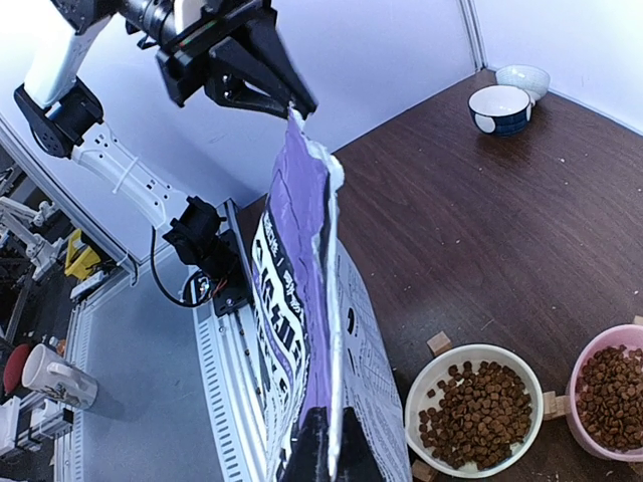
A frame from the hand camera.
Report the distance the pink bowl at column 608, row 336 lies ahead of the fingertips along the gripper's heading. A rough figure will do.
approximately 12 centimeters
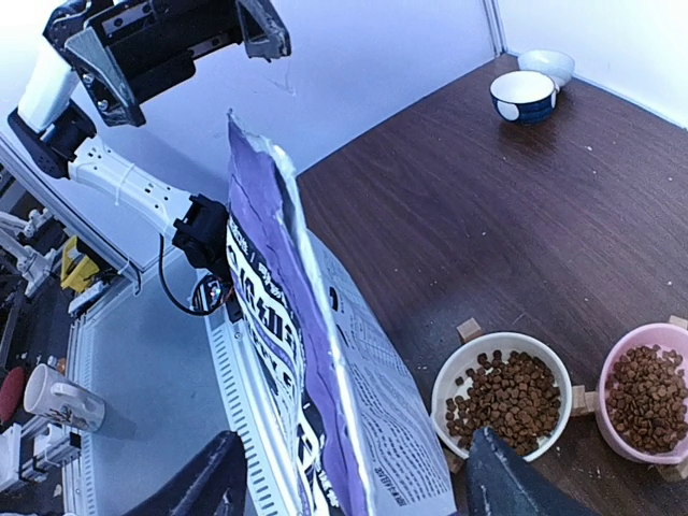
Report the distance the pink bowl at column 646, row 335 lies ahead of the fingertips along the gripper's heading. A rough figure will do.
approximately 15 centimeters
